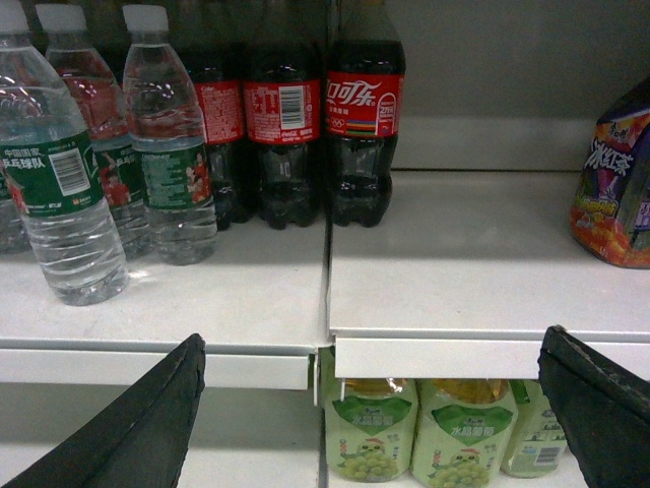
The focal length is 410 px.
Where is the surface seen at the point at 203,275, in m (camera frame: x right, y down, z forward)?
(-0.127, 0.020, 0.393)

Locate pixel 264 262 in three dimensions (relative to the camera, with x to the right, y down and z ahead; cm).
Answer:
(-7.1, 0.9, 41.2)

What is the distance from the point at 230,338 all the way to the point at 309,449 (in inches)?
10.50

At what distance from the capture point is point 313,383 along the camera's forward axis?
1.054 ft

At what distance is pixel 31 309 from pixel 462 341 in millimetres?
359

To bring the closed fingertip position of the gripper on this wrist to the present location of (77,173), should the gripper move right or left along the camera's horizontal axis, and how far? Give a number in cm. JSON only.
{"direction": "left", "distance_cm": 20.0}

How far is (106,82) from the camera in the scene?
342 mm

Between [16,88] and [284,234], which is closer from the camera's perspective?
[16,88]

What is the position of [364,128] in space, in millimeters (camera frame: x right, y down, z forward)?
(29, -124, 399)

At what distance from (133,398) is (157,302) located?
30.5cm

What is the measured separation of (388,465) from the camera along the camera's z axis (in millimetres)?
451

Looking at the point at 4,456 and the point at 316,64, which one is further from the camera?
the point at 4,456

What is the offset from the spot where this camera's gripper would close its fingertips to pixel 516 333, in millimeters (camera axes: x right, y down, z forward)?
(129, 38, 207)

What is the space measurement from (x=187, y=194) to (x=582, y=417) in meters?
0.35

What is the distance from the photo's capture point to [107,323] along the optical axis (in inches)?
13.09

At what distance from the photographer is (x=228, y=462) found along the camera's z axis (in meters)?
0.50

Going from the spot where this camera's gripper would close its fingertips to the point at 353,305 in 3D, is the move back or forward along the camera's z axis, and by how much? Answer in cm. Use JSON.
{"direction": "forward", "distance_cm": 23.3}

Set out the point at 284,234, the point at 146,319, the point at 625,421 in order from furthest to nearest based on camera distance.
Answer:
the point at 284,234
the point at 146,319
the point at 625,421

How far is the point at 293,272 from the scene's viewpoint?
399mm

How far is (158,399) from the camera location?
76 millimetres

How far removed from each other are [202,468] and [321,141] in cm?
41.3

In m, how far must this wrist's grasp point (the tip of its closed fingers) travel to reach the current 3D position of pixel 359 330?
0.21

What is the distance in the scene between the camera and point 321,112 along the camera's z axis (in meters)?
0.43

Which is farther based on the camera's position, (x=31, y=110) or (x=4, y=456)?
(x=4, y=456)

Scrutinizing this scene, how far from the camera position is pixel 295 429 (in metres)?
0.54

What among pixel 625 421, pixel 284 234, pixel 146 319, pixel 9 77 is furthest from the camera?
pixel 284 234

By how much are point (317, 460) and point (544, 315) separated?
330mm
